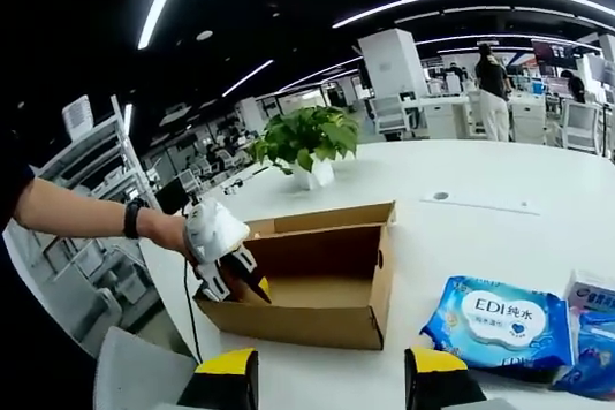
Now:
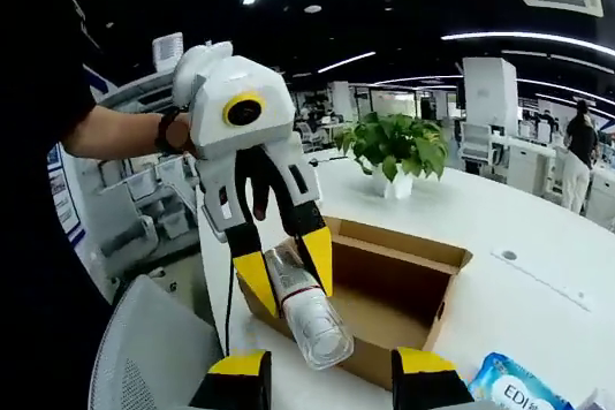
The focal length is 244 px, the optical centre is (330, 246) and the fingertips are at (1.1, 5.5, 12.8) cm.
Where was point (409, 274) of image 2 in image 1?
[342, 241]
